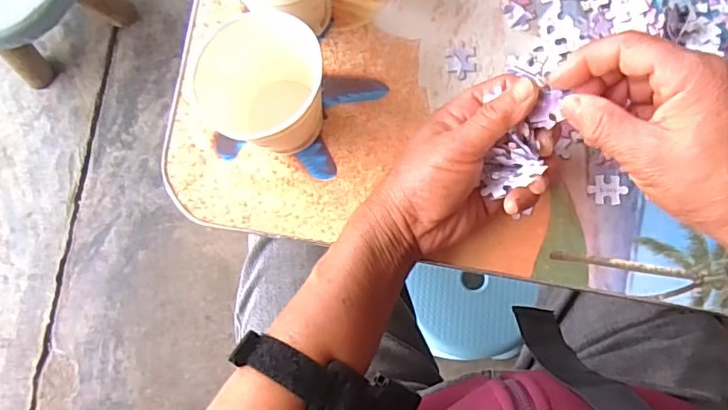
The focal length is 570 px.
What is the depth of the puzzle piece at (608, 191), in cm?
39.4
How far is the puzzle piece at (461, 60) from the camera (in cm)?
40.3
